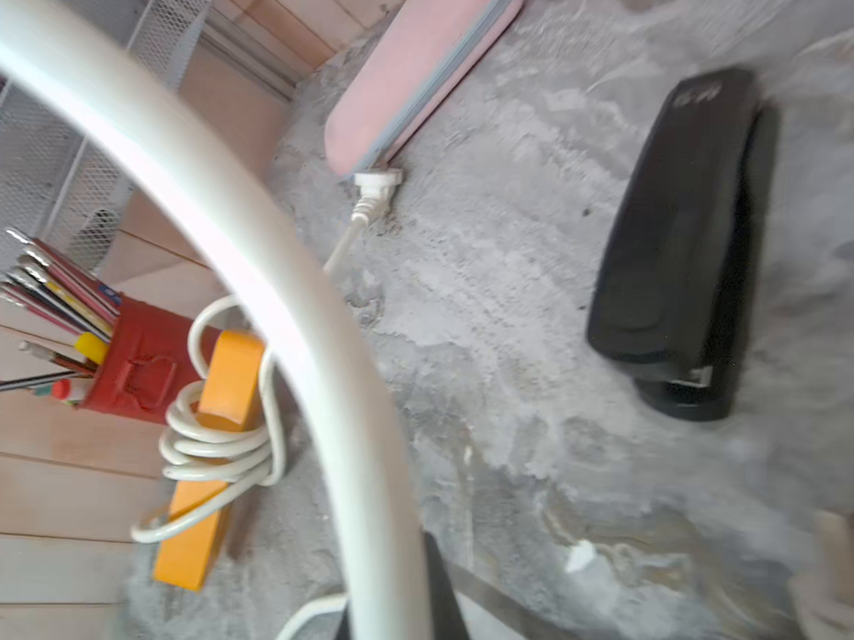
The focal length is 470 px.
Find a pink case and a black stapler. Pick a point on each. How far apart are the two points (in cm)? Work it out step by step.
Pink case: pixel (421, 46), depth ≈ 30.8 cm
Black stapler: pixel (683, 242), depth ≈ 13.9 cm
Difference in the image plane ≈ 15.4 cm
Depth difference = 30.8 - 13.9 = 16.9 cm
Distance = sqrt(difference in the image plane^2 + depth difference^2) = sqrt(15.4^2 + 16.9^2) = 22.9 cm
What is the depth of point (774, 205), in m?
0.156
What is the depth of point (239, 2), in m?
0.566
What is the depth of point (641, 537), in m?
0.153
